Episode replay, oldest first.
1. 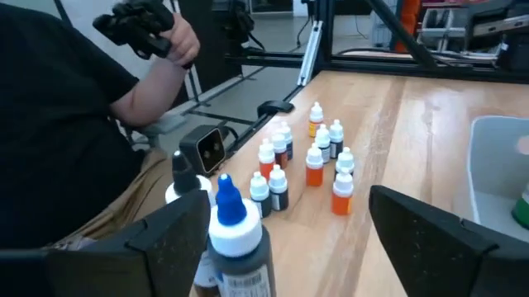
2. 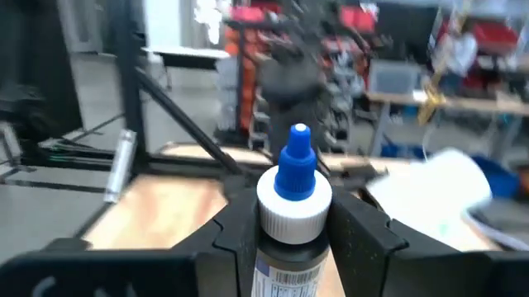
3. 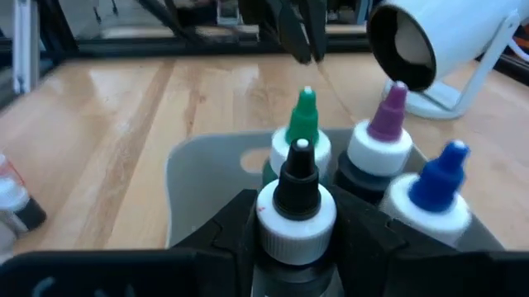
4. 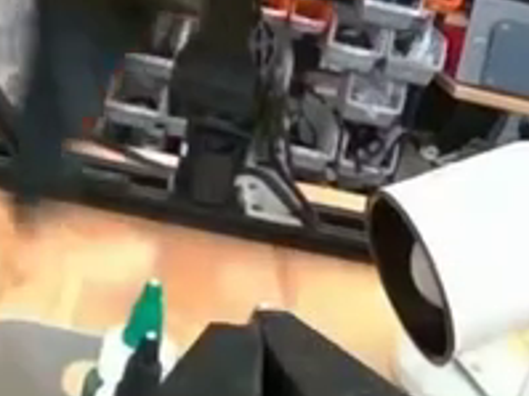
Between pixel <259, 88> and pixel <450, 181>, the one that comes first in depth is pixel <450, 181>.
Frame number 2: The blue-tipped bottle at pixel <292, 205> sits 8.9 centimetres from the camera.
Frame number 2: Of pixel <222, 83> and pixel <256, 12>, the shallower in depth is pixel <256, 12>.
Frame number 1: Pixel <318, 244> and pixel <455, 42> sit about 207.7 centimetres from each other.
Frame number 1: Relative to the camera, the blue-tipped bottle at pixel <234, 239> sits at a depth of 12.7 centimetres.
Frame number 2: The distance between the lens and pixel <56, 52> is 220.1 centimetres.
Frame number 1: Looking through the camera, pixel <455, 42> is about 173.5 centimetres away.
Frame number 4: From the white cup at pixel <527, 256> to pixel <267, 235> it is 27.1 centimetres.
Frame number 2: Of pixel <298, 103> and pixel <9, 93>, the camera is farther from pixel <9, 93>.
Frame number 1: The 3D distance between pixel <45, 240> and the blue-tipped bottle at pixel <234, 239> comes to 53.6 centimetres.
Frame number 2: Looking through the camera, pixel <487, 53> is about 327.2 centimetres away.
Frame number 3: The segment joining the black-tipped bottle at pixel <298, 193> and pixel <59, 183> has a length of 24.4 centimetres.
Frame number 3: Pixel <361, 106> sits 34.4 centimetres from the camera.
